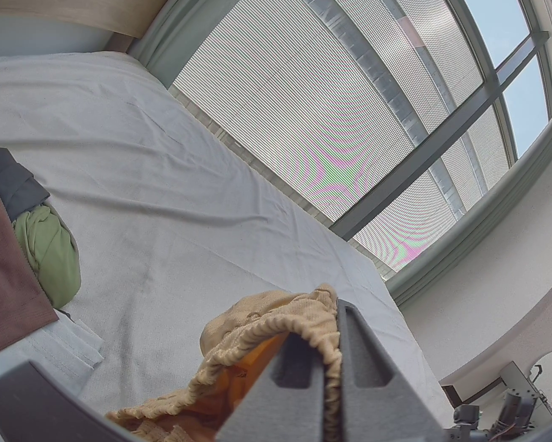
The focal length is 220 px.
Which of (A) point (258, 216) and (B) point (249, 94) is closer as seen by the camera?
(A) point (258, 216)

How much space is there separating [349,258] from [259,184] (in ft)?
2.176

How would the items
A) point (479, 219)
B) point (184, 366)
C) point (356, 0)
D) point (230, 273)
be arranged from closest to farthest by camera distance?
point (184, 366), point (230, 273), point (356, 0), point (479, 219)

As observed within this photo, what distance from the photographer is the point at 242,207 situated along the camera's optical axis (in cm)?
75.5

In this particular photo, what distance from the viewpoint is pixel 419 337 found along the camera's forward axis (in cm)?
156.1

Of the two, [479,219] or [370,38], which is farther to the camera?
[479,219]

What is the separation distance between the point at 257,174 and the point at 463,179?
161.3cm

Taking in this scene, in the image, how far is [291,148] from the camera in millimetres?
1209

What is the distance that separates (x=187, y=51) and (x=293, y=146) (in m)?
0.737

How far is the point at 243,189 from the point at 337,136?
69.5 centimetres

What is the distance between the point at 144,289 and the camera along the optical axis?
1.113 feet

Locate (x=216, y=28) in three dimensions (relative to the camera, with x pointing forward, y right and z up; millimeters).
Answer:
(831, -347, 912)

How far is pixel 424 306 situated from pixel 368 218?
1125mm

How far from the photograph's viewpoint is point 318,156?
4.100 feet

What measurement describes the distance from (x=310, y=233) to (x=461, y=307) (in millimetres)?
1572

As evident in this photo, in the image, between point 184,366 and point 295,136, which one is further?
point 295,136

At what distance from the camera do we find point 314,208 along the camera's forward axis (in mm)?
1454

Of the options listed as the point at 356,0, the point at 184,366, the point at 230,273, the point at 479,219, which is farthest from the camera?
the point at 479,219

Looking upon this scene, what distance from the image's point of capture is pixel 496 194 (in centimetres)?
122.6

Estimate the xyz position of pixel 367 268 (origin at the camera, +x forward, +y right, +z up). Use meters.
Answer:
(1.343, 0.583, -0.327)

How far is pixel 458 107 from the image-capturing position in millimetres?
1072

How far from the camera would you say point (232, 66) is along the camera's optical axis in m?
0.945

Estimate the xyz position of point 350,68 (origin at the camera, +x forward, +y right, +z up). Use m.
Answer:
(0.967, 0.376, 0.829)
